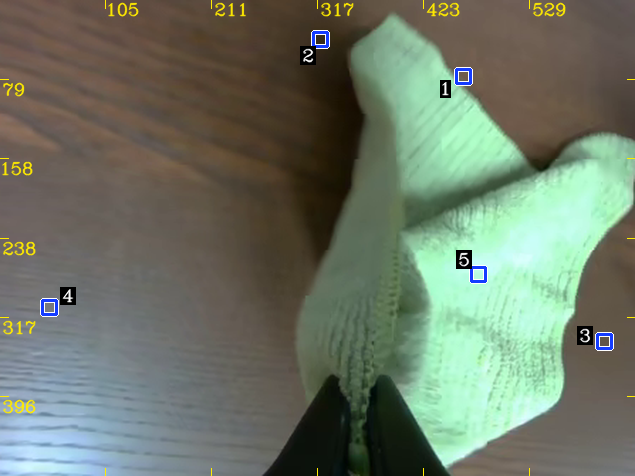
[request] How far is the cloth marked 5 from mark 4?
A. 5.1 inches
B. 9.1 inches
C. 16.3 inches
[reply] B
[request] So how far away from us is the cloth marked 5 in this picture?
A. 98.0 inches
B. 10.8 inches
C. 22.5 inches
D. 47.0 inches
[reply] B
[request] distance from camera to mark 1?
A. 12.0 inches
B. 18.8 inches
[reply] A
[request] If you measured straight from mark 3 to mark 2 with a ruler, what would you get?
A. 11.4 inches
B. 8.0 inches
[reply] A
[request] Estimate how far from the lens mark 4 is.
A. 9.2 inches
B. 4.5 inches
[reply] A
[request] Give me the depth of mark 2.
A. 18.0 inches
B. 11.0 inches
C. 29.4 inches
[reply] B
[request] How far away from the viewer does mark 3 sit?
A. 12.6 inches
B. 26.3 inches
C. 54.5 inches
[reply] A
